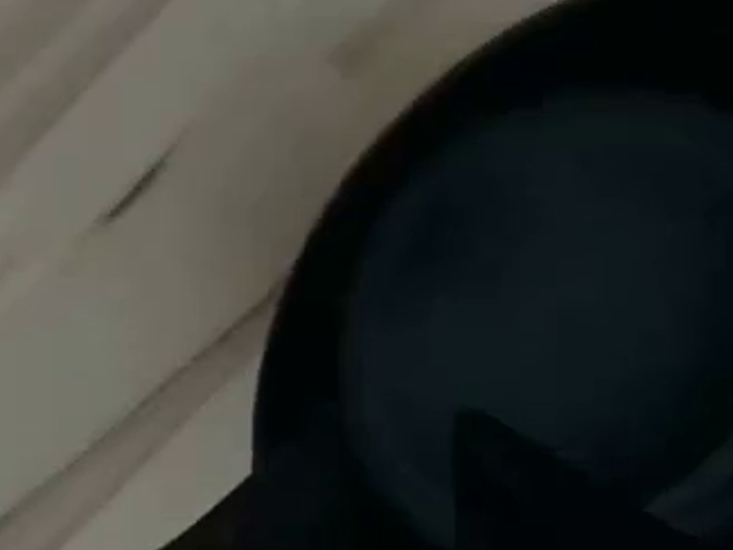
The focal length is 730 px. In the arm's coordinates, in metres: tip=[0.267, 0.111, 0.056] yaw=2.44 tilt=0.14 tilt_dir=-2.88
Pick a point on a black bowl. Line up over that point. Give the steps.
Black bowl: pixel (610, 316)
Spot straight below the gripper: (370, 344)
Error right in the picture ~ 0.058 m
Error up in the picture ~ 0.004 m
Picture right, in the arm's axes = (cos(yaw), sin(yaw)) = (cos(2.44), sin(2.44)) = (-0.764, 0.645)
Picture up, in the arm's axes = (-sin(yaw), cos(yaw)) = (-0.645, -0.764)
Move = error right * picture right + error up * picture up = 0.058 * (-0.764, 0.645) + 0.004 * (-0.645, -0.764) = (-0.047, 0.034) m
Goal = tip + move = (0.267, 0.111) + (-0.047, 0.034) = (0.220, 0.145) m
Distance to move = sqrt((-0.047)**2 + 0.034**2) = 0.058 m
Lined up before the move (within 0.02 m)? 0.058 >= 0.02, so no
